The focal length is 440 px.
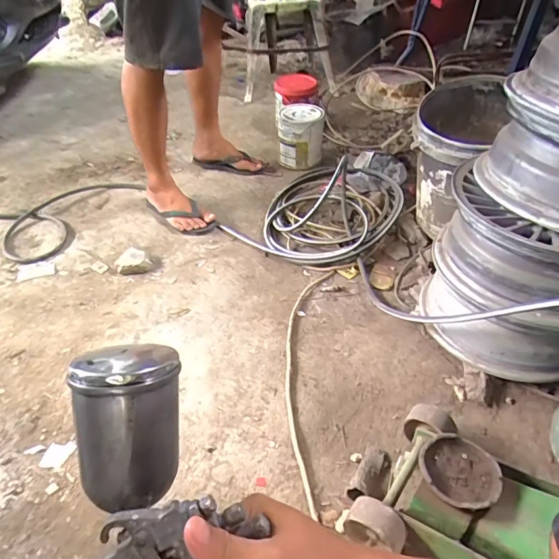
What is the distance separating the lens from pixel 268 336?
105.0 cm

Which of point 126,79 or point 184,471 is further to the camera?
point 126,79

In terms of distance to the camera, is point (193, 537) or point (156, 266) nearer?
point (193, 537)

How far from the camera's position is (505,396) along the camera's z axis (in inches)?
35.60

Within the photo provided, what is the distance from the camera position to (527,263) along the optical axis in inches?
29.27

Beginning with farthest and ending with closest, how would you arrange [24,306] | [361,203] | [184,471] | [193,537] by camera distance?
1. [361,203]
2. [24,306]
3. [184,471]
4. [193,537]

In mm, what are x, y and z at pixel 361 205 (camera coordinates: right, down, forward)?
(268, -242, 1436)

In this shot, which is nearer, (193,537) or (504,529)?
(193,537)

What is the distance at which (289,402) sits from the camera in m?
0.90

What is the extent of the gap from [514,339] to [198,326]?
2.288ft

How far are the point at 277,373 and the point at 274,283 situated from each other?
338 mm

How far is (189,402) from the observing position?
0.89 meters

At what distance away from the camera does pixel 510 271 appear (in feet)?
2.54

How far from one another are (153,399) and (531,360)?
2.699ft

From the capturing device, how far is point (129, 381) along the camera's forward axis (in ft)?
1.00

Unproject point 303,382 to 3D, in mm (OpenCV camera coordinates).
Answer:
(52, 222, 944)

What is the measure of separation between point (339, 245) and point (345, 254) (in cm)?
5.0

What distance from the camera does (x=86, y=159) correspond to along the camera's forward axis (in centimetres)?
186.4

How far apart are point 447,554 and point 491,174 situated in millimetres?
625

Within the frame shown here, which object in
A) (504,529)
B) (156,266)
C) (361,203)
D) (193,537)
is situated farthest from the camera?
(361,203)

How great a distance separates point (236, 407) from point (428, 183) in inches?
30.29

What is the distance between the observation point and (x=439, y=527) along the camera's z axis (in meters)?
0.65

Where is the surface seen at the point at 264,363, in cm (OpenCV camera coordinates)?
(-3.3, 18.8, 98.4)
